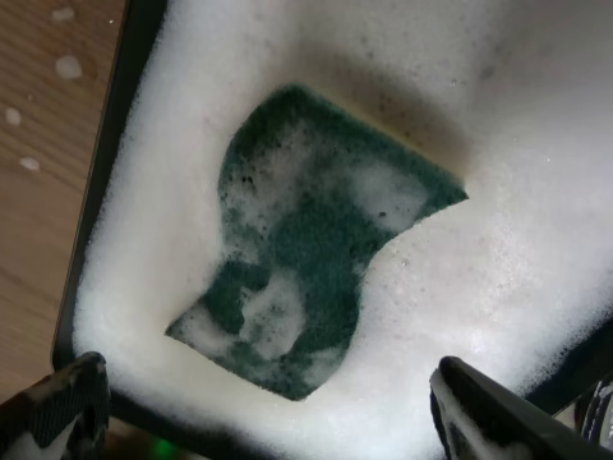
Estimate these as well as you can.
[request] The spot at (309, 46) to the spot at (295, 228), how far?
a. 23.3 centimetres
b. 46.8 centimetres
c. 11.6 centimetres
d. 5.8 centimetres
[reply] d
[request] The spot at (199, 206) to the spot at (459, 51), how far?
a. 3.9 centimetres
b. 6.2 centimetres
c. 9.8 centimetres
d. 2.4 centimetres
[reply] c
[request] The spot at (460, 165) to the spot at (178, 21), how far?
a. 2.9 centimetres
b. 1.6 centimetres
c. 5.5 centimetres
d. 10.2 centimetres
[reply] d
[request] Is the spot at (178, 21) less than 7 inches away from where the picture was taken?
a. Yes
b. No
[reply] a
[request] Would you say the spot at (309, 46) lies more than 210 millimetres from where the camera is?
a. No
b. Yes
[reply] a
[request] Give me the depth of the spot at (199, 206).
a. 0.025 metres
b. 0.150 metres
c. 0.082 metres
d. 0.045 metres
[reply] b
